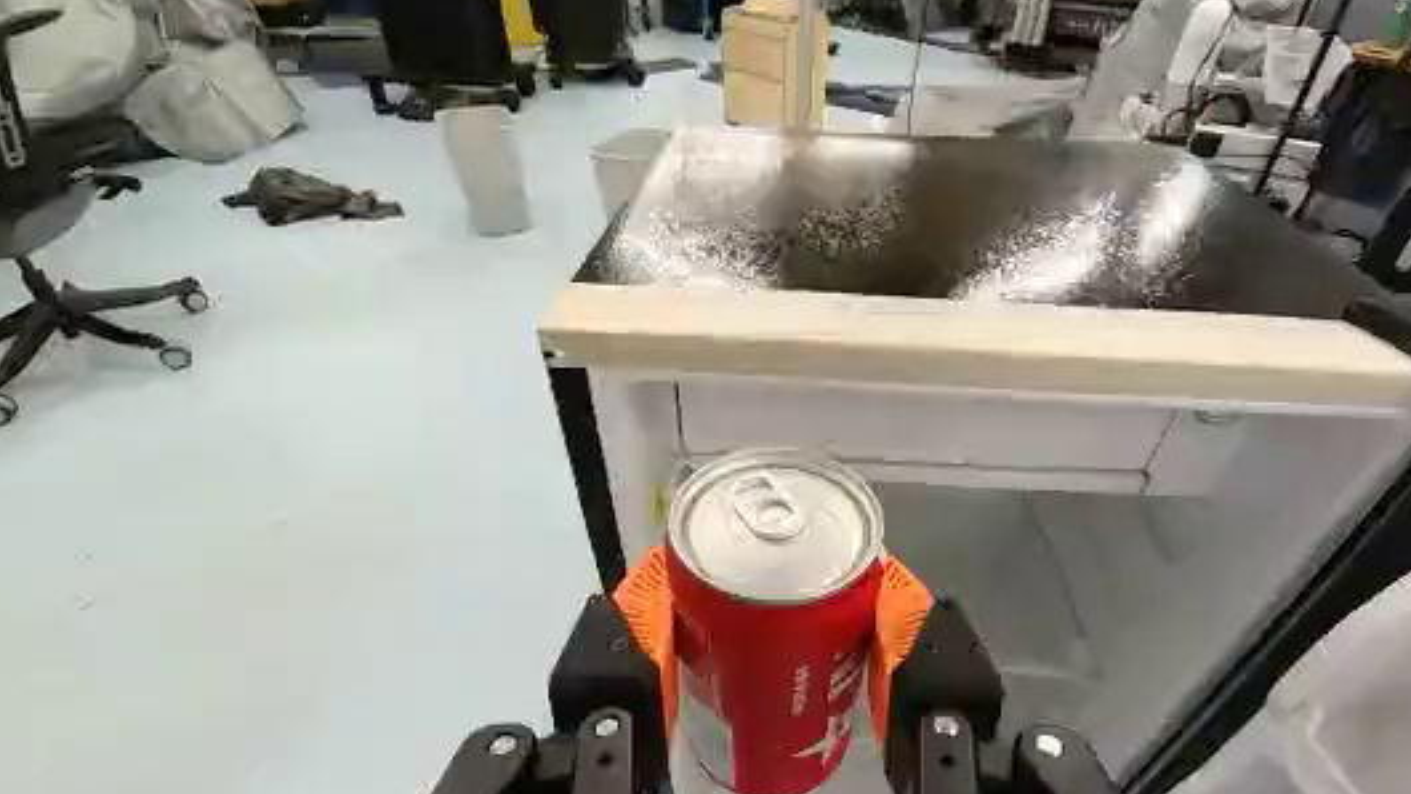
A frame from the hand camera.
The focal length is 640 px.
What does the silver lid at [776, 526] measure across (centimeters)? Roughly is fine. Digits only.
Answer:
6
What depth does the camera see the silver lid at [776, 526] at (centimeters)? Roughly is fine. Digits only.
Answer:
18
